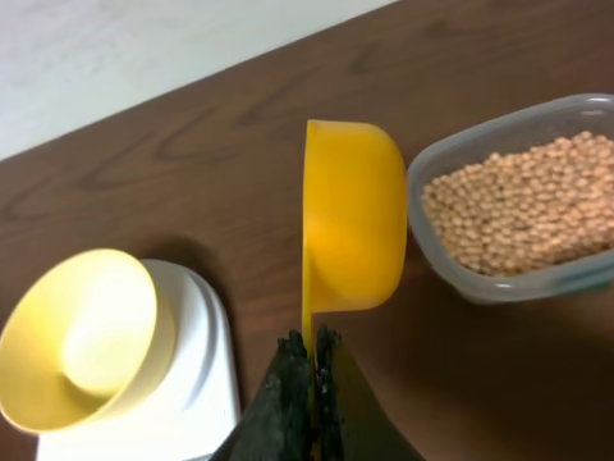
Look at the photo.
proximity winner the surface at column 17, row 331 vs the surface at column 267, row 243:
the surface at column 17, row 331
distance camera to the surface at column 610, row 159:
10.7 inches
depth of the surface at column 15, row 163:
21.5 inches
